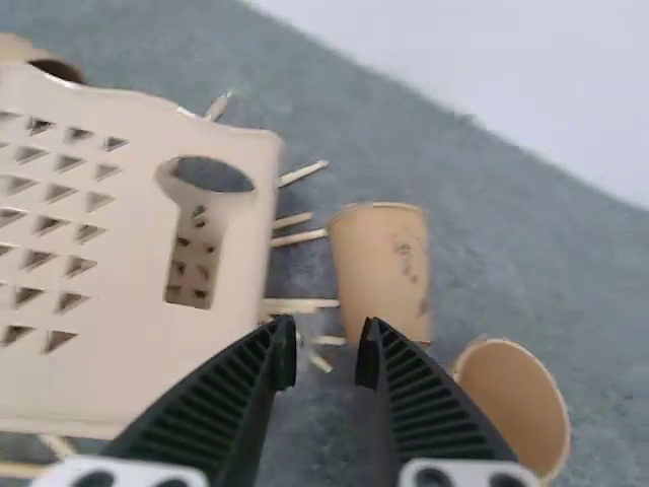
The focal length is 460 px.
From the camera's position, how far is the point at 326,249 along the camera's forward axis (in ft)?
1.102

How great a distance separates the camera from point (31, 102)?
21.3 cm

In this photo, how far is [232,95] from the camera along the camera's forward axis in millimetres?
365

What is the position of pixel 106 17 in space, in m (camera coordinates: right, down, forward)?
(-0.174, -0.173, 0.350)

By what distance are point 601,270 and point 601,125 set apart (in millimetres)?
156

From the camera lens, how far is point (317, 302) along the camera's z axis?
0.312 metres

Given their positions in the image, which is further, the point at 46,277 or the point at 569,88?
the point at 569,88

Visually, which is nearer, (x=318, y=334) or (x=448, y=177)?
(x=318, y=334)

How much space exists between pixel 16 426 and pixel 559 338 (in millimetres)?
381

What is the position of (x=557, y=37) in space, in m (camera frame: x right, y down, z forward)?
(0.202, -0.188, 0.417)

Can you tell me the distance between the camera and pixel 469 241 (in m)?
0.398

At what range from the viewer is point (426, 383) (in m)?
0.101

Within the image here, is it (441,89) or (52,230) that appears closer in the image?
(52,230)

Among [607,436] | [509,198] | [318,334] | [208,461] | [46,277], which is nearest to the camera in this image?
[208,461]

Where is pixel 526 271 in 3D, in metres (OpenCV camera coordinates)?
(0.172, 0.024, 0.411)

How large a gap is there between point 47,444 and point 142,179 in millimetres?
139

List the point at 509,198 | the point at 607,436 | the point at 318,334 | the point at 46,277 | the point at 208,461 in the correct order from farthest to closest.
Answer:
the point at 509,198 > the point at 607,436 > the point at 318,334 > the point at 46,277 > the point at 208,461

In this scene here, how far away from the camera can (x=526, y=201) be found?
455mm

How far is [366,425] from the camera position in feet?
0.956

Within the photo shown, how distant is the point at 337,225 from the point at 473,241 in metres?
0.158

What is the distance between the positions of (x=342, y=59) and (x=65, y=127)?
289 millimetres

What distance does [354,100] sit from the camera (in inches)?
16.57

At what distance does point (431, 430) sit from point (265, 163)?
0.604 feet
